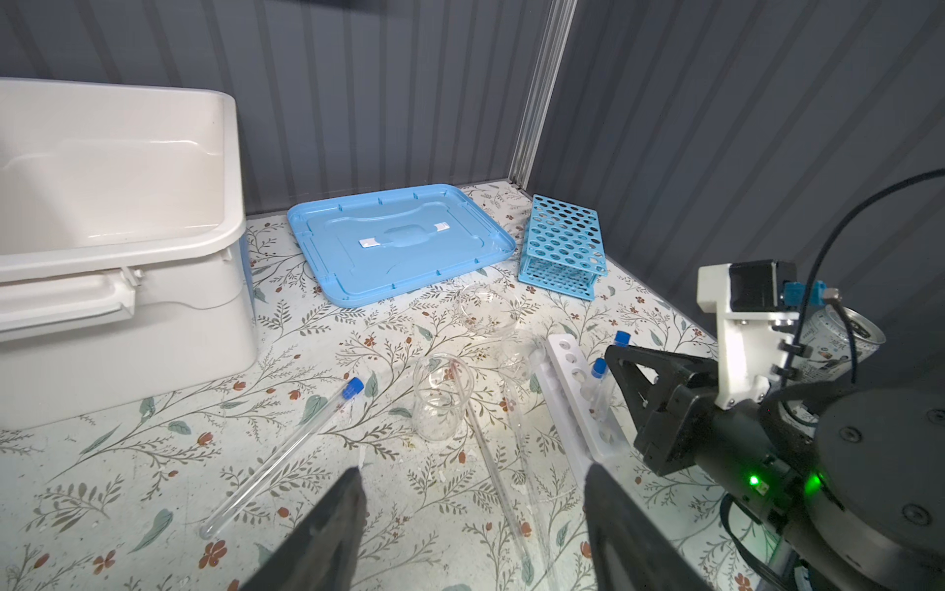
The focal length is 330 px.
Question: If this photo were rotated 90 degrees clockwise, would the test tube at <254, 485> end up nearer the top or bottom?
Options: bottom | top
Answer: top

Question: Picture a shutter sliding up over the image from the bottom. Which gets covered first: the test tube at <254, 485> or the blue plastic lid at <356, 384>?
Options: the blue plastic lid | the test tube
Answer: the test tube

